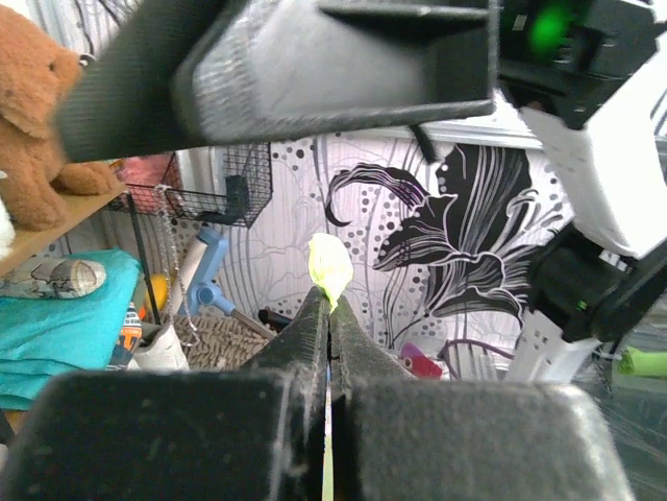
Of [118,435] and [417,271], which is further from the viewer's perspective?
[417,271]

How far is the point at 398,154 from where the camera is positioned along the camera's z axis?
2.246 feet

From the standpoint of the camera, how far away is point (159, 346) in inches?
25.08

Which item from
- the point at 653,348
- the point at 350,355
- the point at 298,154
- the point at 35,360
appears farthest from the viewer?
the point at 653,348

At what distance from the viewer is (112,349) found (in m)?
0.495

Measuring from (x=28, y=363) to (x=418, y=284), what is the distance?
63.3 cm

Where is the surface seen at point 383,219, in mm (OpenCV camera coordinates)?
(92, -70, 754)

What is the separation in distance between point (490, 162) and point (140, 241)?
0.576m

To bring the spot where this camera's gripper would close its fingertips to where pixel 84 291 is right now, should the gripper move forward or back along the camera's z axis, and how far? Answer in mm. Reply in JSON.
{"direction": "forward", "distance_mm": 366}

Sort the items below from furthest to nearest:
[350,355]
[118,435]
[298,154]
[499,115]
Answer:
[298,154] > [499,115] > [350,355] > [118,435]

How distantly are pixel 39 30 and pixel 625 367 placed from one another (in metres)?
1.076

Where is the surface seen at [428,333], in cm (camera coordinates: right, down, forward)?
(20.7, 16.4, 87.5)

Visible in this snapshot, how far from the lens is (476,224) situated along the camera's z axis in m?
0.726

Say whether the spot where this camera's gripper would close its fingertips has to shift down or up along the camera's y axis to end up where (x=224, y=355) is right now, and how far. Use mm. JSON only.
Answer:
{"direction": "down", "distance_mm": 168}

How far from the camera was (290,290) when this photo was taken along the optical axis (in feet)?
2.900

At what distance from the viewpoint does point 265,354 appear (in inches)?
3.47

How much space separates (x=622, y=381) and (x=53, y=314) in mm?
967

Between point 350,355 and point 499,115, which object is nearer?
point 350,355

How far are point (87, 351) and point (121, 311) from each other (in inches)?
3.06

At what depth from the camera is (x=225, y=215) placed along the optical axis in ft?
2.094

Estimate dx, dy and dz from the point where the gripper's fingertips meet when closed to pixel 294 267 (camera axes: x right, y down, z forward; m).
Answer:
(-0.079, 0.006, 0.701)

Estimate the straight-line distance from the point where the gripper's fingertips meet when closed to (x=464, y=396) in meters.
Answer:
0.116

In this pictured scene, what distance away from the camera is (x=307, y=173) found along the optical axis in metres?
0.733

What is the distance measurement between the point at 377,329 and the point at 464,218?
0.315m

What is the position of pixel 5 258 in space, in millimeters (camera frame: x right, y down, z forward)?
(-332, 1, 405)

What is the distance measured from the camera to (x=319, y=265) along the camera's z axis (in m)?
0.141

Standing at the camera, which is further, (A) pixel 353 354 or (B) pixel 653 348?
(B) pixel 653 348
